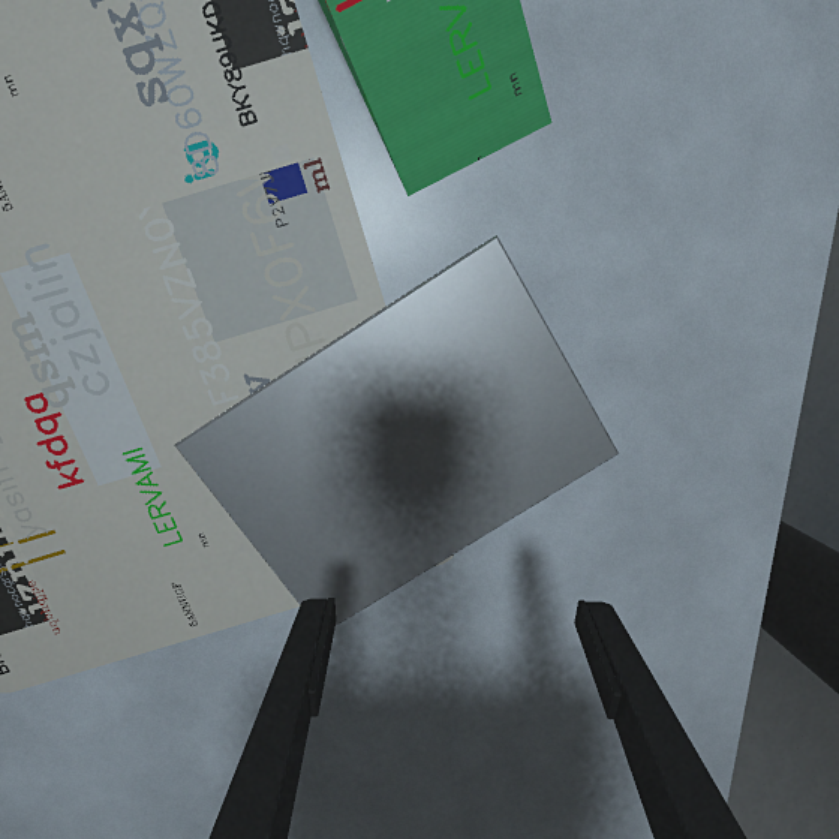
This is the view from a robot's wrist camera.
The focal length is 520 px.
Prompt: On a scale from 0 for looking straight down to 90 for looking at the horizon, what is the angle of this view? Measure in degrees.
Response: 13

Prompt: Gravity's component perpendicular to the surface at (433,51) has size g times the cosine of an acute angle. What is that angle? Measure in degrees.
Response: 17

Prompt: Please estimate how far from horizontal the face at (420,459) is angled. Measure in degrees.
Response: 0

